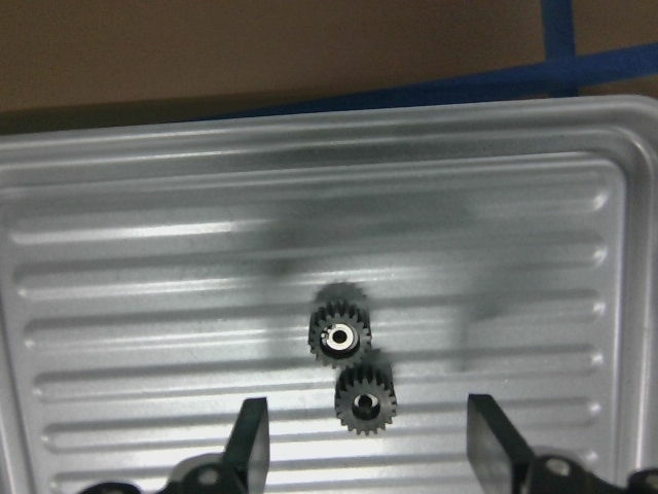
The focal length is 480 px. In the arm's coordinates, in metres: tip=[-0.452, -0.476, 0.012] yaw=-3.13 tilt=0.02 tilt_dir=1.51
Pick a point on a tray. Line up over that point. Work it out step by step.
Tray: at (308, 134)
Spot straight below the gripper: (366, 420)
Offset right in the picture ≈ -0.018 m
Offset up in the picture ≈ 0.096 m
Picture right, in the arm's axes = (cos(yaw), sin(yaw)) = (cos(-3.13), sin(-3.13)) = (-1.000, -0.012)
Picture up, in the arm's axes = (-sin(yaw), cos(yaw)) = (0.012, -1.000)
Move = offset right × picture right + offset up × picture up = -0.018 × (-1.000, -0.012) + 0.096 × (0.012, -1.000) = (0.019, -0.096) m
Goal = tip + move = (-0.452, -0.476) + (0.019, -0.096) = (-0.433, -0.572) m
Distance to move = √(0.019² + (-0.096)²) = 0.098 m
Lined up already (within 0.02 m)? 0.098 ≥ 0.02, so no
